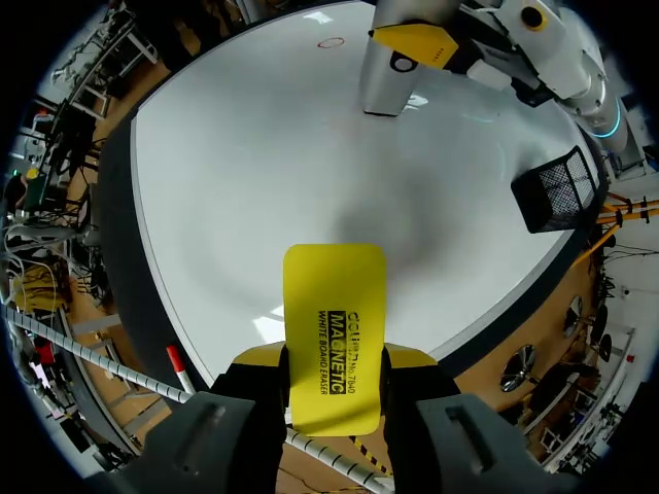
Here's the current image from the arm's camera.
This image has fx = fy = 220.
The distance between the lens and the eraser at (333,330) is 9.1 cm.
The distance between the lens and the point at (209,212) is 20.7 cm.
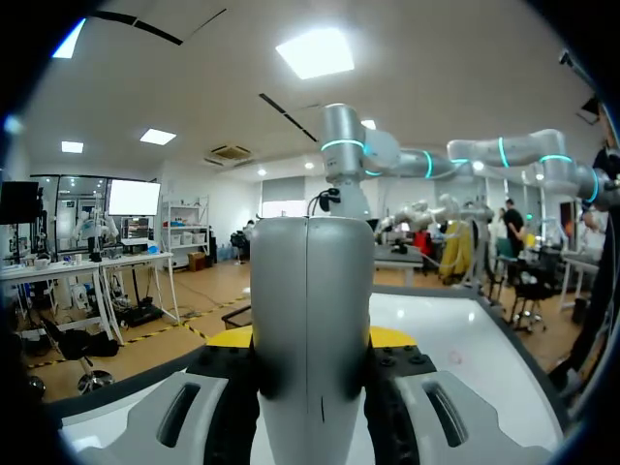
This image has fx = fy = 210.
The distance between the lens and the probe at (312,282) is 7.1 cm.
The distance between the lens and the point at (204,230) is 462.5 cm.
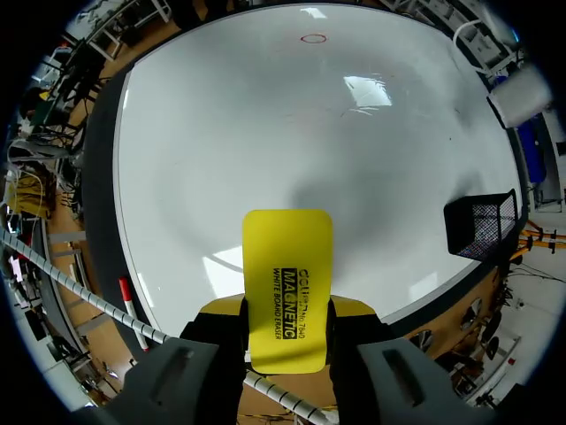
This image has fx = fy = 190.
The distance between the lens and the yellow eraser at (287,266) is 9.1 cm.
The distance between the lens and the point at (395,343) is 4.8 cm.
